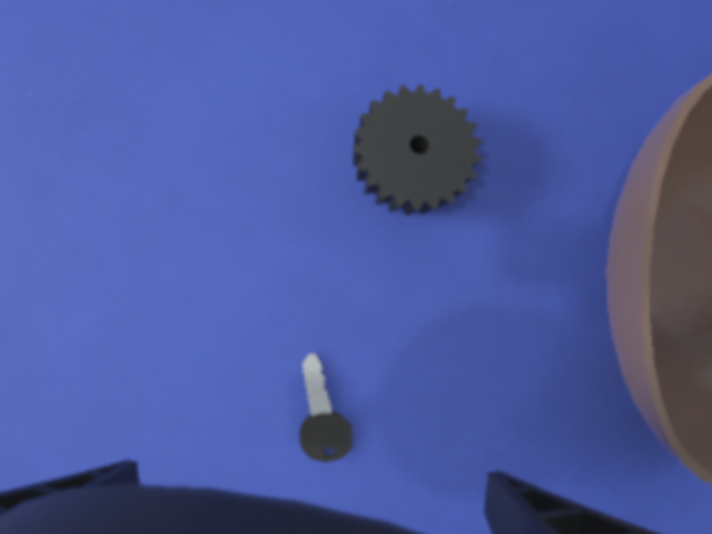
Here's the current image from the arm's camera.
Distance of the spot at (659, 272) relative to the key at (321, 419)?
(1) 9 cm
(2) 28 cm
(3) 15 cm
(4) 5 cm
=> (3)
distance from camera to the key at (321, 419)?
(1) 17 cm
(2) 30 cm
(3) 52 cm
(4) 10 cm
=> (1)
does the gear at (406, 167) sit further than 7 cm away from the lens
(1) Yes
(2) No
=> (1)
